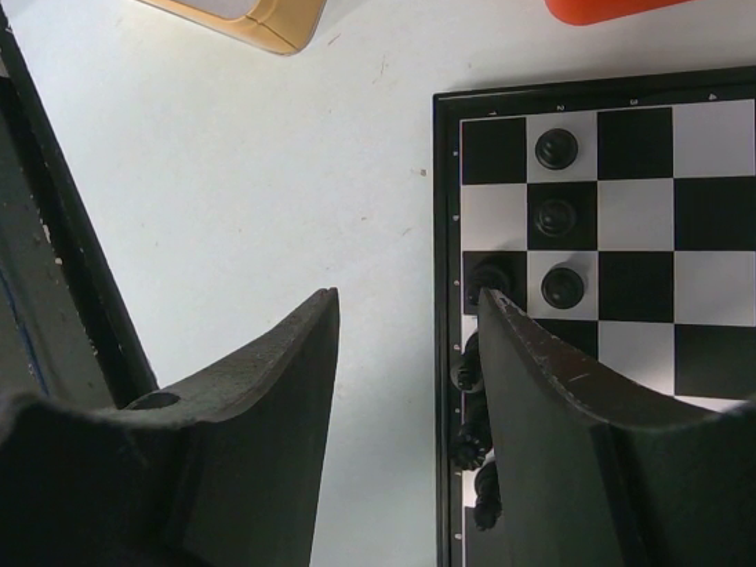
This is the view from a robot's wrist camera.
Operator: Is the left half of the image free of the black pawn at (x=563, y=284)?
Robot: yes
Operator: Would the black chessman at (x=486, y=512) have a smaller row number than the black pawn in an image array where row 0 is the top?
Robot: no
